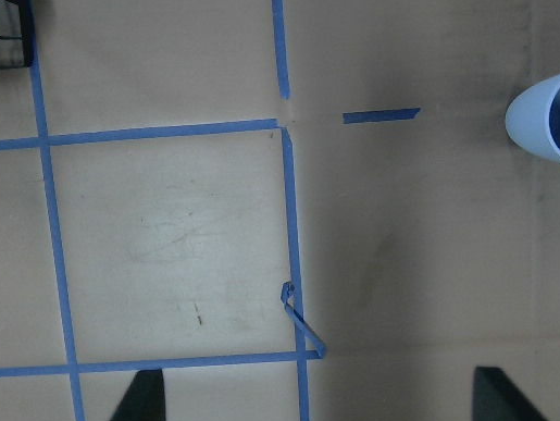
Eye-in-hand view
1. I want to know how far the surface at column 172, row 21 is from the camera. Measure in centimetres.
About 47.1 centimetres.
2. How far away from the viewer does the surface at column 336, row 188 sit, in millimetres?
About 494 millimetres.
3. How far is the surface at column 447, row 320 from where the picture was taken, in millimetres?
About 514 millimetres.
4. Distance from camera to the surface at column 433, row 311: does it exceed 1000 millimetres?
No.
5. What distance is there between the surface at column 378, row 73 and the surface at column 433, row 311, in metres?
About 0.244 metres.
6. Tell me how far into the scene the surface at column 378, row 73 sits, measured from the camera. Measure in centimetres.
About 47.3 centimetres.
